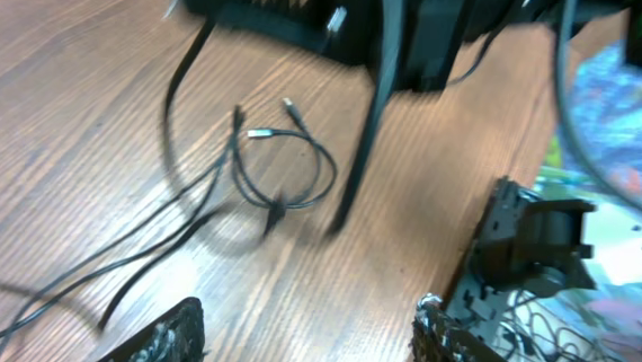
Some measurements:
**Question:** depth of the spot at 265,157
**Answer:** about 472 millimetres

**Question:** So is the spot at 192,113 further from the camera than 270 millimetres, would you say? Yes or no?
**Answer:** yes

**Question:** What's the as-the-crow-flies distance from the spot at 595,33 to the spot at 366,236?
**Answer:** about 689 millimetres

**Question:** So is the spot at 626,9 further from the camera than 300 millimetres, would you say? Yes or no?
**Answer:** no

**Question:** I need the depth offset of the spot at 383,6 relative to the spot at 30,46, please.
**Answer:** about -302 millimetres

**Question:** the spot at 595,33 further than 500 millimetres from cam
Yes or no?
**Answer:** yes

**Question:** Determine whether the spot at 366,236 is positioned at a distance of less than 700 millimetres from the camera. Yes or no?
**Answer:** yes

